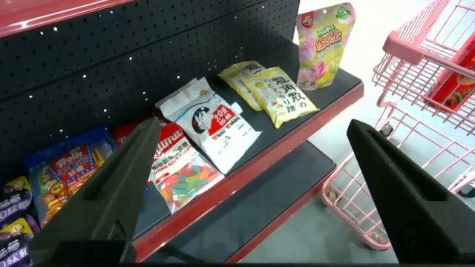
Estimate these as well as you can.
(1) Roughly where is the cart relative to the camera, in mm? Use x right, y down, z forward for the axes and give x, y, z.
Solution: 528, -309, 653
